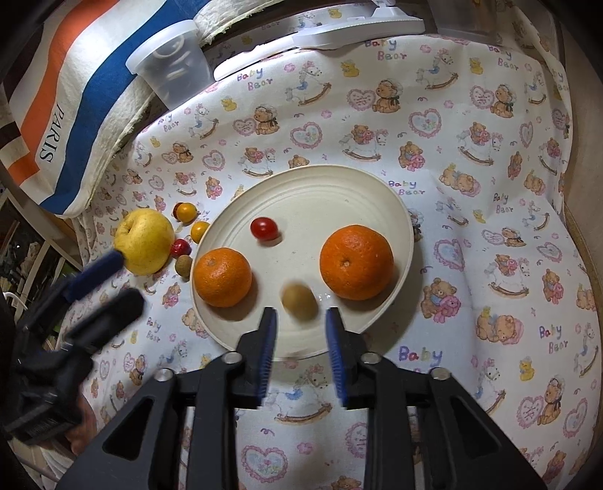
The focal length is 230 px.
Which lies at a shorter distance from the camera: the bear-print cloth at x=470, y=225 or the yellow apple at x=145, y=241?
the bear-print cloth

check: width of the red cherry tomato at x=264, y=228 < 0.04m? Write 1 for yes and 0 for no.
1

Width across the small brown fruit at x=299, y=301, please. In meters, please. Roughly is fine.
about 0.03m

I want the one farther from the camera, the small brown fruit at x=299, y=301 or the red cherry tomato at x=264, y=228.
the red cherry tomato

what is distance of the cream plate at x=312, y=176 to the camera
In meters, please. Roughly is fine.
about 0.24m

